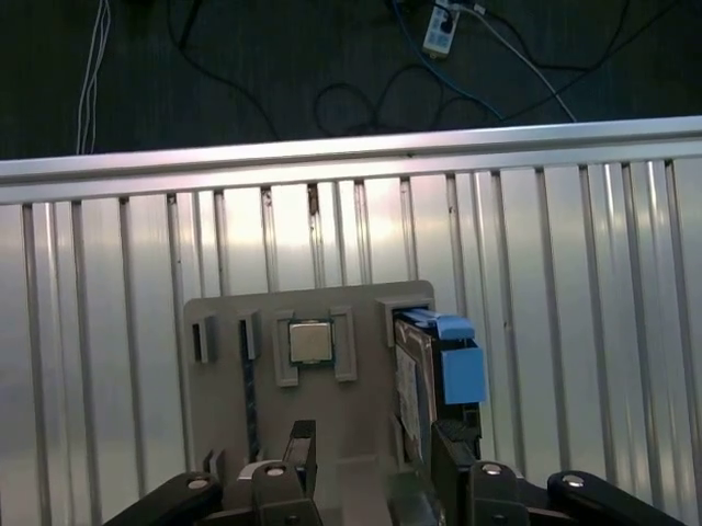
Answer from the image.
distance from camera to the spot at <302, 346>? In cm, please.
34.7 cm
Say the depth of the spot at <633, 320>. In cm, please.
38.0 cm
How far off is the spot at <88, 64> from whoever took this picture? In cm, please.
121.1 cm
